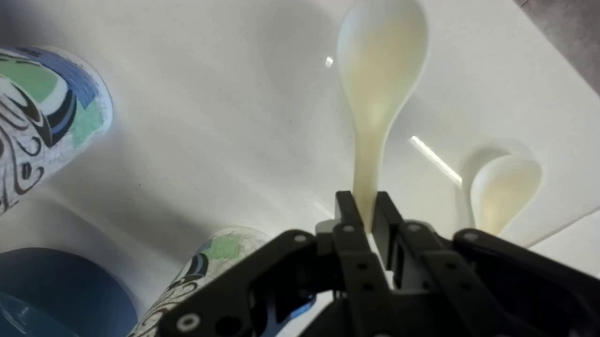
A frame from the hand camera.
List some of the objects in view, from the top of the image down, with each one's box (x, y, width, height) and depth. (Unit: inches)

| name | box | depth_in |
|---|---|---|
| patterned paper cup | [0, 46, 112, 168] | 6.3 |
| blue bowl | [0, 248, 137, 89] | 8.9 |

